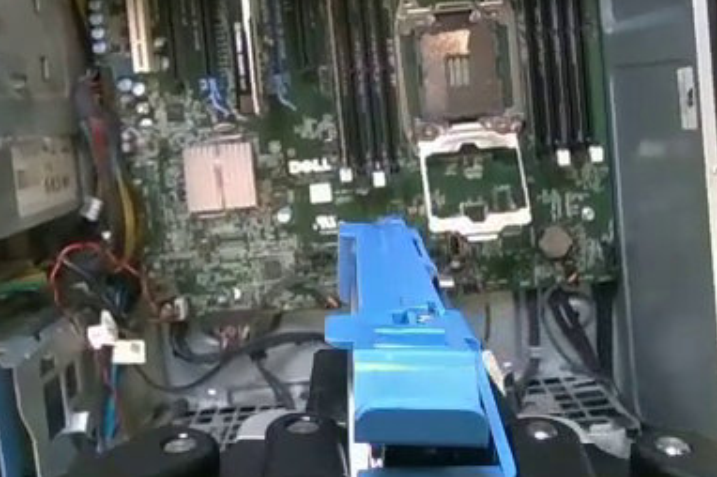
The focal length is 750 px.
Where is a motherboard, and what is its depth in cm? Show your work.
Position in the image: (346, 30)
Opposite edges: (114, 94), (598, 35)
Size in the image = √((598 - 114)² + (94 - 35)²) = 488 px
True size ≈ 31.3 cm
Distance = focal length · true size / size in the image = 750 · 31.3 / 488 = 48.1 cm
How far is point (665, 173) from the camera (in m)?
0.397
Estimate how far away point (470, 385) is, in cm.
11.3
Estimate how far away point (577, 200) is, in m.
0.482
